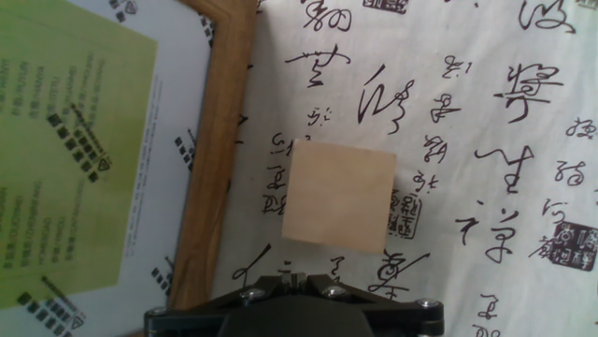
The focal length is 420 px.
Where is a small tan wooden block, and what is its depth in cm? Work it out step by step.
Location: (341, 179)
Edge pixels: (287, 189), (389, 203)
Span in pixels = √((389 - 287)² + (203 - 189)²) = 103 px
True span ≈ 6.2 cm
Distance from the camera = focal length × true span / span in pixels = 420 × 6.2 / 103 = 25.3 cm
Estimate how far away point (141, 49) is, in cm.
23.6
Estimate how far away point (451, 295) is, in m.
0.302
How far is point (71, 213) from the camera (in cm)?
21.5
